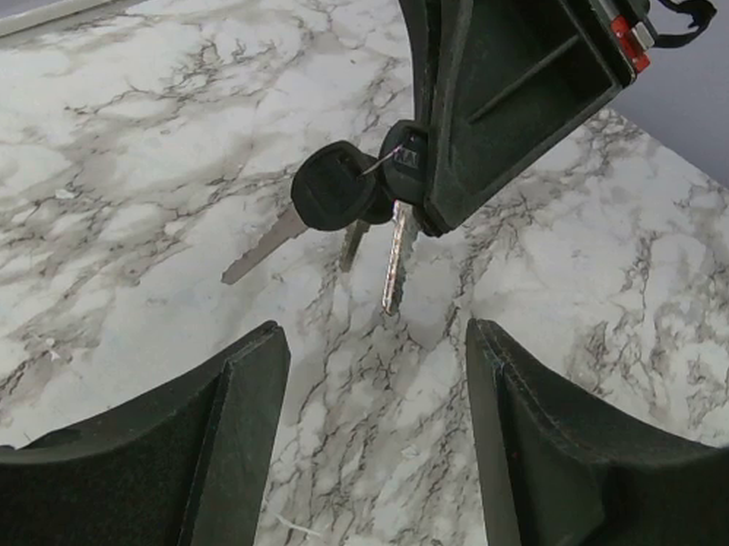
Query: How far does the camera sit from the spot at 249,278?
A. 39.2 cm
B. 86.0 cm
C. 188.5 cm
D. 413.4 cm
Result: A
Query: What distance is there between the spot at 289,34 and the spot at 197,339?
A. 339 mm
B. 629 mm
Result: A
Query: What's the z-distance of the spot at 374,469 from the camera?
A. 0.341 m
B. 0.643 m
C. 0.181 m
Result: A
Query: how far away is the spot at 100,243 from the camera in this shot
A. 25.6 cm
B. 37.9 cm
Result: B
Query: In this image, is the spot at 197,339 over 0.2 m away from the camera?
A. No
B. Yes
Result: B
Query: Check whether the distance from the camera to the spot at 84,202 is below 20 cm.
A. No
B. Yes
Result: A
